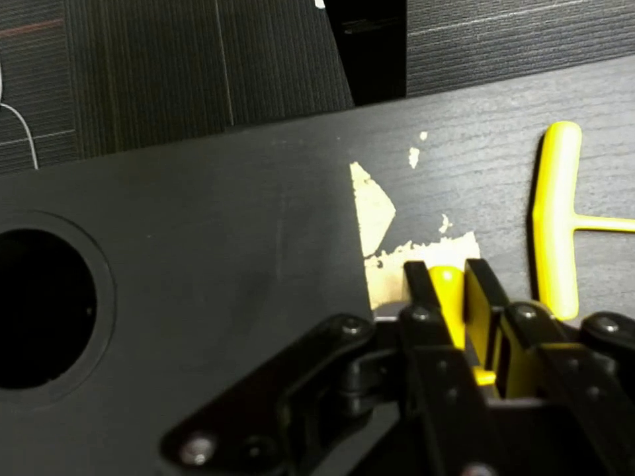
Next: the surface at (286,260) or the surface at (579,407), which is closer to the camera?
I'd say the surface at (579,407).
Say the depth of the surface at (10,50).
It's 110.3 cm away.
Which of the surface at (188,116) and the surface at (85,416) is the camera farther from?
The surface at (188,116) sits farther back.
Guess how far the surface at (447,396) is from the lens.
Approximately 8.7 cm.
